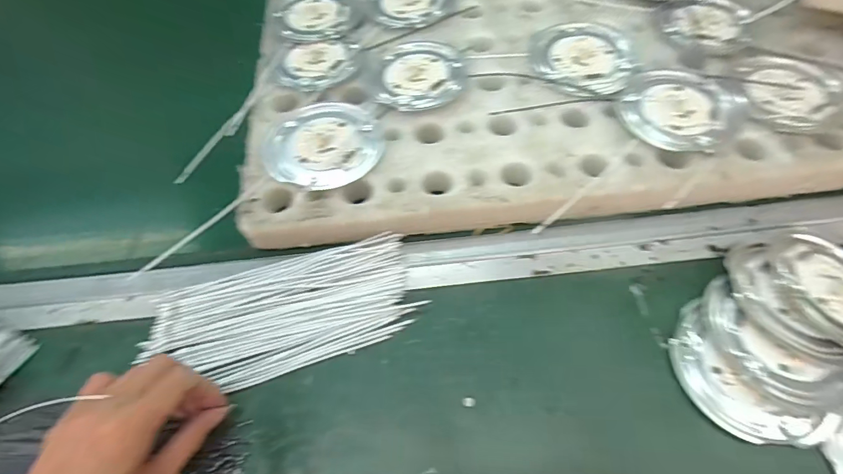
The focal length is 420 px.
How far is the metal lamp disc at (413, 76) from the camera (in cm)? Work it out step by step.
Endpoints: (372, 76), (467, 76)
True span ≈ 9.6 cm
Span in the image = 467 - 372 = 95 px
Depth = focal length · true span / span in the image = 420 · 9.6 / 95 = 42.4 cm
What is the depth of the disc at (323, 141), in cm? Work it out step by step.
Endpoints: (261, 146), (385, 146)
True span ≈ 11.4 cm
Span in the image = 385 - 261 = 124 px
Depth = focal length · true span / span in the image = 420 · 11.4 / 124 = 38.6 cm
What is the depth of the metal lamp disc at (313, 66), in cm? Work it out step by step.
Endpoints: (276, 72), (359, 61)
True span ≈ 8.8 cm
Span in the image = √((359 - 276)² + (72 - 61)²) = 84 px
Depth = focal length · true span / span in the image = 420 · 8.8 / 84 = 44.0 cm
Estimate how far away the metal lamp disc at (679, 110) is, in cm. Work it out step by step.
Endpoints: (620, 94), (736, 130)
True span ≈ 11.3 cm
Span in the image = √((736 - 620)² + (130 - 94)²) = 121 px
Depth = focal length · true span / span in the image = 420 · 11.3 / 121 = 39.2 cm
